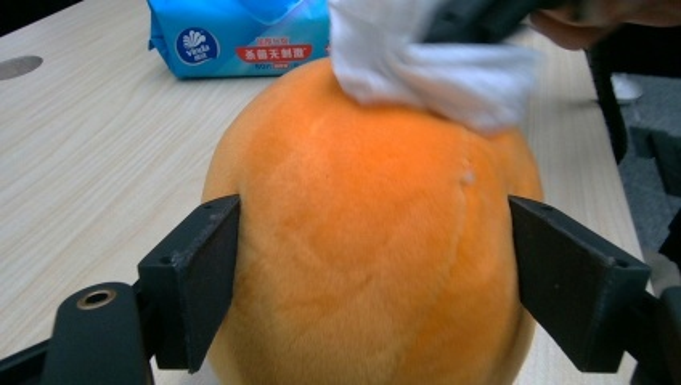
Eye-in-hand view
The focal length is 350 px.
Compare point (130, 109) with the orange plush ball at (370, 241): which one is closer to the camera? the orange plush ball at (370, 241)
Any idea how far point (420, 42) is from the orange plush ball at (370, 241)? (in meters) 0.050 m
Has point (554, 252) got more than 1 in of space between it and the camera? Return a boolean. true
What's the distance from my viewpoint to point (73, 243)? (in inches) 7.5 in
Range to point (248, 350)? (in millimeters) 79 mm
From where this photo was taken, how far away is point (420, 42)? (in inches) 3.4 in
